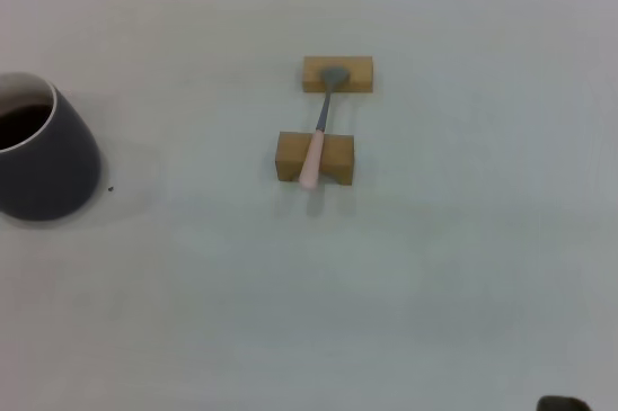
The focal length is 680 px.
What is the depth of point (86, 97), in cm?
62.1
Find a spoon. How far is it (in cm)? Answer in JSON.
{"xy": [316, 139], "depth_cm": 57.2}
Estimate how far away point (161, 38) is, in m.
0.66
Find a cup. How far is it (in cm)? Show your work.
Pixel: (45, 160)
Endpoints: (51, 85), (51, 220)
Apparent span = 220 - 85 = 135 px
True span ≈ 10.6 cm
Distance = focal length · true span / apparent span = 680 · 10.6 / 135 = 53.4 cm
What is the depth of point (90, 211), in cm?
56.0
